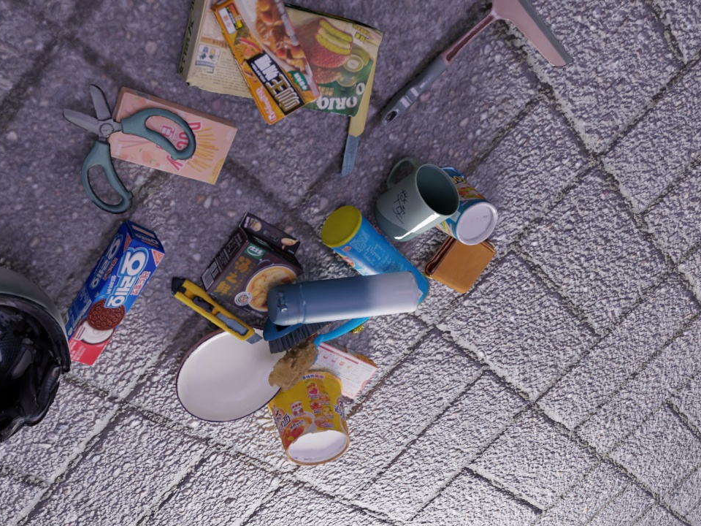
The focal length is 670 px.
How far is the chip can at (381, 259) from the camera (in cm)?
105.4
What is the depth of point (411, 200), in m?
0.95
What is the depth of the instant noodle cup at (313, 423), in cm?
113.7
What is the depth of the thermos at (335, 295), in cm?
99.6
